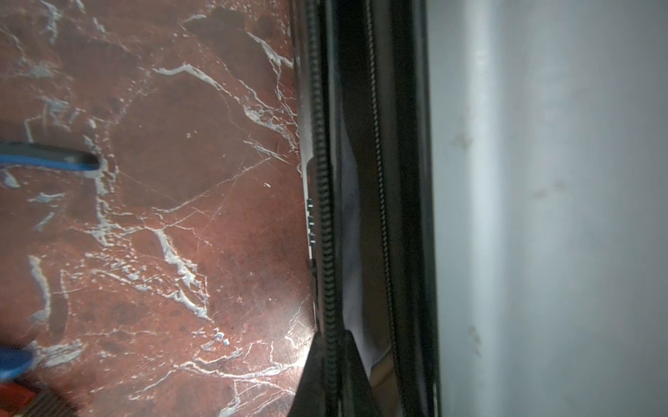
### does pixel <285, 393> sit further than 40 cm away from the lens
no

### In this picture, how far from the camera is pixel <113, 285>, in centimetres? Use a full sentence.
The estimated depth of pixel <113, 285> from the camera is 15.0 cm.

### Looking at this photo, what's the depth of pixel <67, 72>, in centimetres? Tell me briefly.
Judging by eye, pixel <67, 72> is 13.9 cm from the camera.

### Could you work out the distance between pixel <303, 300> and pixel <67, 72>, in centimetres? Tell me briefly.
Pixel <303, 300> and pixel <67, 72> are 20.4 cm apart.

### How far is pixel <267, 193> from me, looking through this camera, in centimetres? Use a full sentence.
In this image, the depth of pixel <267, 193> is roughly 17.4 cm.

